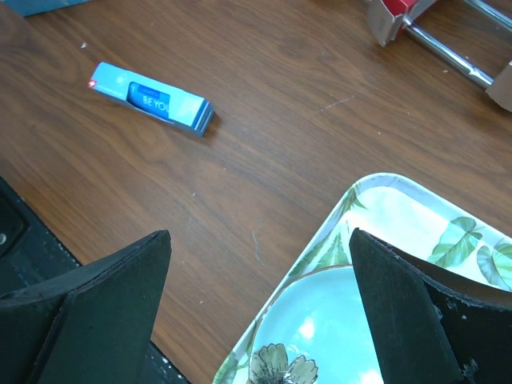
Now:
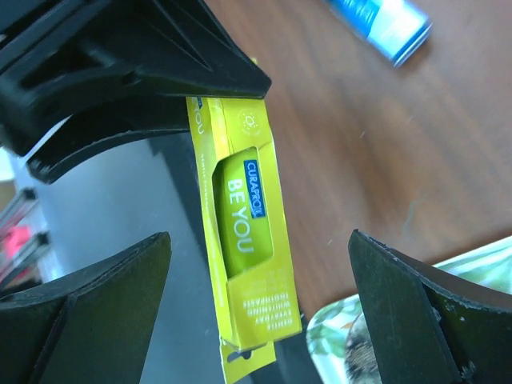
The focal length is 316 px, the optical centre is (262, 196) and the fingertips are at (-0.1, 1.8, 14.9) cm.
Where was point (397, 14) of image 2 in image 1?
[183, 96]
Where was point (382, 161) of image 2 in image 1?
[217, 208]
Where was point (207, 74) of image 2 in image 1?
out of view
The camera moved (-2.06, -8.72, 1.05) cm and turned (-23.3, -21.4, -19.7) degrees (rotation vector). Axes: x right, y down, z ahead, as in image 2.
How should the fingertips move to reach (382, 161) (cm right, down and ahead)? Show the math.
In image 1: (217, 208)
Lens distortion: small
Corrected for the turn = (217, 208) rotated by (23.3, 21.4, 19.7) degrees = (360, 78)
Parallax in y = 78 − 161 = -83 px
Pixels from centre = 78 − 196 = -118 px
Depth = (focal length × move down − pixels from centre × move ahead) ÷ parallax = (316 × (-8.72) − (-118) × 1.05) ÷ (-83) = (-2755.52 − (-123.9)) ÷ (-83) = -2631.62 ÷ (-83) = 31.7 cm
Right of the camera = (x − centre x) × depth ÷ focal length = (382 − 262) × 31.7 ÷ 316 = 12.0 cm
Down from the camera = (y − centre y) × depth ÷ focal length = (161 − 196) × 31.7 ÷ 316 = -3.5 cm
Offset = (right, down, depth) − fingertips = (12.0, -3.5, 31.7) − (-0.1, 1.8, 14.9) = (12.1, -5.3, 16.8) cm
Would closing now pinch that exact spot? no
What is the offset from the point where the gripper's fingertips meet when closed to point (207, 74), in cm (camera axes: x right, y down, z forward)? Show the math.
In image 1: out of view, so can't triangulate
Depth ≈ 15.9 cm
Right of the camera = (x − centre x) × depth ÷ focal length = (207 − 262) × 15.9 ÷ 316 = -2.8 cm
Down from the camera = (y − centre y) × depth ÷ focal length = (74 − 196) × 15.9 ÷ 316 = -6.1 cm
Offset = (right, down, depth) − fingertips = (-2.8, -6.1, 15.9) − (-0.1, 1.8, 14.9) = (-2.7, -7.9, 1.0) cm
Would closing now pinch that exact spot? no
